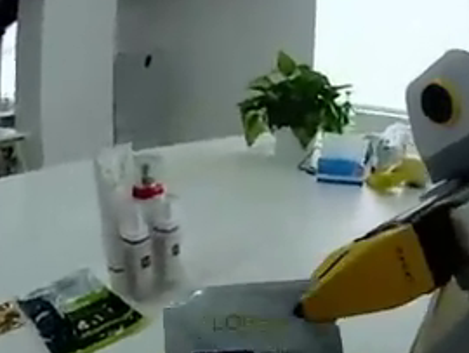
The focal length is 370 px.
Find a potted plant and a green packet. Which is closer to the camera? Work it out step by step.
Potted plant: at (296, 103), depth ≈ 117.7 cm
Green packet: at (77, 312), depth ≈ 37.9 cm
Comparison: 37.9 < 117.7
Closer: green packet
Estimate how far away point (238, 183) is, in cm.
97.1
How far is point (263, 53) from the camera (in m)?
2.779
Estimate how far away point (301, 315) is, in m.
0.120
